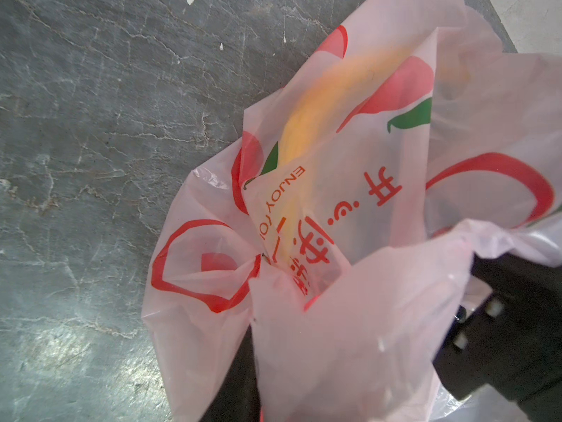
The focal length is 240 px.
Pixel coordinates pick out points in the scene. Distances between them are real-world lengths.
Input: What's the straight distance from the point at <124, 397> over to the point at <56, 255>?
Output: About 3.3 in.
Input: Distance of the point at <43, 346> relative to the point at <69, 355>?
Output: About 0.5 in.
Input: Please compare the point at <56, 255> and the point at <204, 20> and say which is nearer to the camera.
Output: The point at <56, 255>.
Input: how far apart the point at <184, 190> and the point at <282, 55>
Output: About 4.9 in.
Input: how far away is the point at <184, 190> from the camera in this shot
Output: About 5.8 in.
